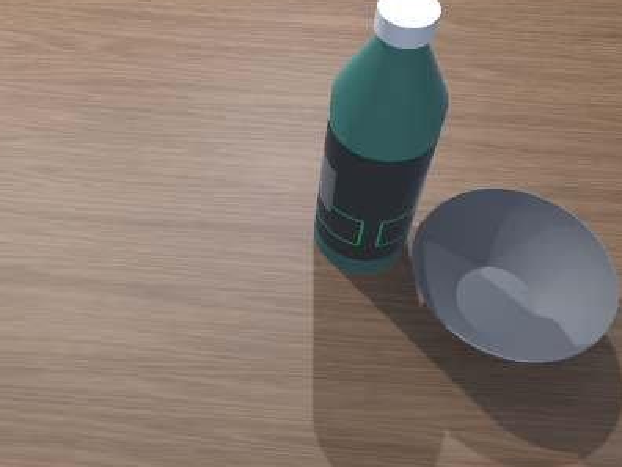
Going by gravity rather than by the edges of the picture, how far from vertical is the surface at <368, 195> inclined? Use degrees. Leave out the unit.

0

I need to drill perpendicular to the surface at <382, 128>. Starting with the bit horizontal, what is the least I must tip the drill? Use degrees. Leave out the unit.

25

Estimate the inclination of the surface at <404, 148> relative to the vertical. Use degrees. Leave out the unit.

0

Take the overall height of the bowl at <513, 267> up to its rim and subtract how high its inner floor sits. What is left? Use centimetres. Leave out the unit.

4.0

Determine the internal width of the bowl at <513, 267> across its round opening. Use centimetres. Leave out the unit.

11.9

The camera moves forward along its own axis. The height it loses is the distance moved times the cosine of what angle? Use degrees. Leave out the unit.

34

